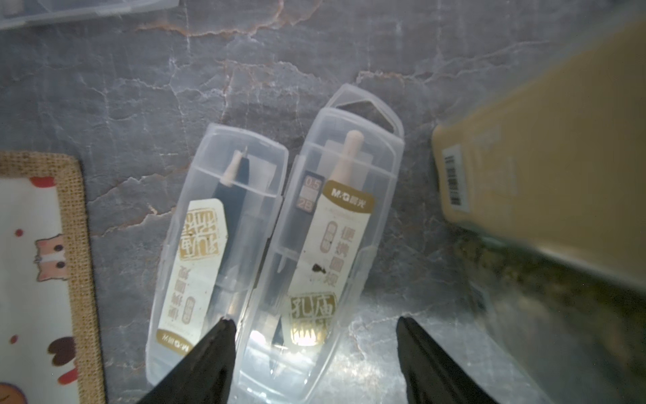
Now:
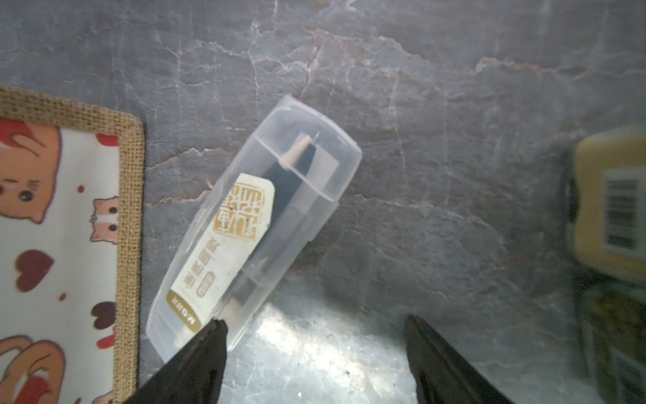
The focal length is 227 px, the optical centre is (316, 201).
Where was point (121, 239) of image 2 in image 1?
[71, 274]
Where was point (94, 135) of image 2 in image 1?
[27, 179]
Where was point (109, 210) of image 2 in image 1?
[54, 248]
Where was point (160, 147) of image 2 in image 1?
[99, 181]
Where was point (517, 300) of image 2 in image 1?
[415, 260]
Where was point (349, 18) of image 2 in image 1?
[252, 48]
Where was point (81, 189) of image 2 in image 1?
[19, 232]
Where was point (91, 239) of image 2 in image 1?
[38, 280]
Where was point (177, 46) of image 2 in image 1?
[102, 85]
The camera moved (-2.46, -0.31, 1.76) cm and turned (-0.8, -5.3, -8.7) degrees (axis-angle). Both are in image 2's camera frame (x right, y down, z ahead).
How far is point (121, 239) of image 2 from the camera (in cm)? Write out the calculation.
Same point in image 1: (71, 274)
Lens distortion: small
Corrected for the turn = (71, 274) rotated by (0.8, 5.3, 8.7) degrees = (106, 231)
Parallax in x = 106 − 121 = -15 px
Pixels from centre = 106 − 316 = -210 px
Depth = (focal length × move right − pixels from centre × move ahead) ÷ parallax = (227 × (-2.46) − (-210) × 1.76) ÷ (-15) = (-558.42 − (-369.6)) ÷ (-15) = -188.82 ÷ (-15) = 12.6 cm
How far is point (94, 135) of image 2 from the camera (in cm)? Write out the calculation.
Same point in image 1: (27, 179)
Lens distortion: small
Corrected for the turn = (27, 179) rotated by (0.8, 5.3, 8.7) degrees = (82, 140)
Parallax in x = 82 − 94 = -12 px
Pixels from centre = 82 − 316 = -234 px
Depth = (focal length × move right − pixels from centre × move ahead) ÷ parallax = (227 × (-2.46) − (-234) × 1.76) ÷ (-12) = (-558.42 − (-411.84)) ÷ (-12) = -146.58 ÷ (-12) = 12.2 cm
